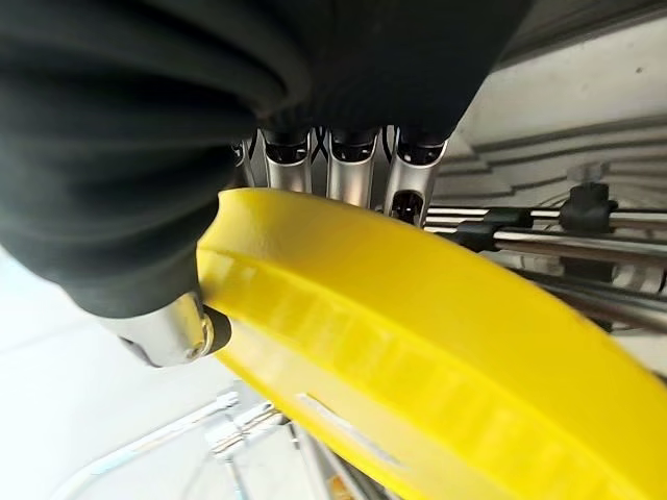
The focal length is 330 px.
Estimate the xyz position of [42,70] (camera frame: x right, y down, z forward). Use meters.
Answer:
(-0.031, -0.022, 0.035)

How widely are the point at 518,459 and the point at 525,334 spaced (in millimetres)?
25

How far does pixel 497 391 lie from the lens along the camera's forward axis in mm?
65

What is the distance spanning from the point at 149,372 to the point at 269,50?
425 mm

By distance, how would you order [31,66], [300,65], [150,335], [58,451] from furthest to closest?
[58,451] → [150,335] → [300,65] → [31,66]

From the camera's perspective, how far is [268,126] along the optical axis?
0.093 metres

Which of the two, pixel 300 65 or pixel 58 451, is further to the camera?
pixel 58 451

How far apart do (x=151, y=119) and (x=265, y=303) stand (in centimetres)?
5.2

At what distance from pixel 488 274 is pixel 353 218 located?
33 millimetres

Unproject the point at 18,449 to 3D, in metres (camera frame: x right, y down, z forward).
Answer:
(-0.322, 0.193, 0.345)

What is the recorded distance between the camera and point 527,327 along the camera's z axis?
6.9 centimetres

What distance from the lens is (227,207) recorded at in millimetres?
100

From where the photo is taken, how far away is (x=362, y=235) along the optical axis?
0.080 meters

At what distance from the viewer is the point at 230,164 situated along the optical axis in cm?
6.3

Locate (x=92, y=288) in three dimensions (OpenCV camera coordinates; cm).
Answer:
(-4.2, 0.4, 6.1)

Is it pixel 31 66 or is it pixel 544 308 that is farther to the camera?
pixel 544 308

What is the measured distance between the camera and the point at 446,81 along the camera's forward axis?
0.243 ft

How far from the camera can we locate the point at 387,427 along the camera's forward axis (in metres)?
0.084

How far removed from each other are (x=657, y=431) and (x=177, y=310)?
10.6 cm

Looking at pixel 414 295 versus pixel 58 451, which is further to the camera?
pixel 58 451

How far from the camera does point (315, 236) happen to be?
8.3 cm

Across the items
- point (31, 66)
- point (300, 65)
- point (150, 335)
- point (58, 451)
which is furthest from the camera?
point (58, 451)
